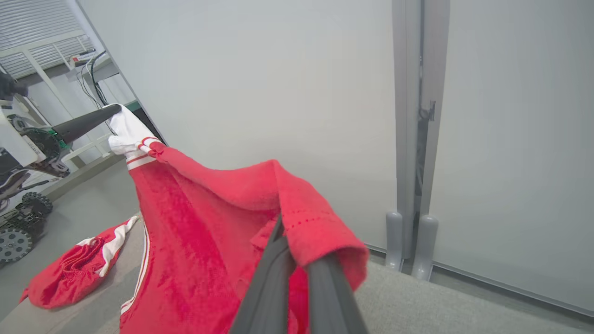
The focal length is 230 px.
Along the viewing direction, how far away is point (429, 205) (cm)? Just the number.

46.7

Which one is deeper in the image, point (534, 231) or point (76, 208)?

point (76, 208)

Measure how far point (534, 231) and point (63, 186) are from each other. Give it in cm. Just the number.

263.0

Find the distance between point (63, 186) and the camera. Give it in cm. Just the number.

173.5

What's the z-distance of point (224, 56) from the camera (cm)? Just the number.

52.1

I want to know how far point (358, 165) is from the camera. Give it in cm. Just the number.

49.3

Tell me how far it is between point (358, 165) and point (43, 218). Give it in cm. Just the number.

205.0

